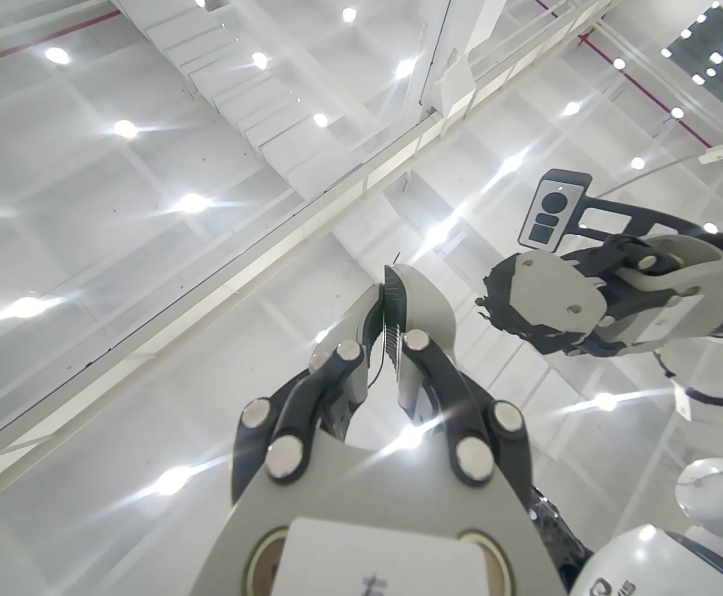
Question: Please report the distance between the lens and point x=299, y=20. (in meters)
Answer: approximately 3.690 m

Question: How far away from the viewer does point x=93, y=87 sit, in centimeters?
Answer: approximately 284.2 cm

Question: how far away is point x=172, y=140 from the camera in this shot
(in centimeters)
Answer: approximately 302.4 cm

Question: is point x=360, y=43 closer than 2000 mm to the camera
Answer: no

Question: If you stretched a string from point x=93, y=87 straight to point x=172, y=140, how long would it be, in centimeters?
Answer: approximately 94.9 cm

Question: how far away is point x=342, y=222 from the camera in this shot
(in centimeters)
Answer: approximately 322.5 cm

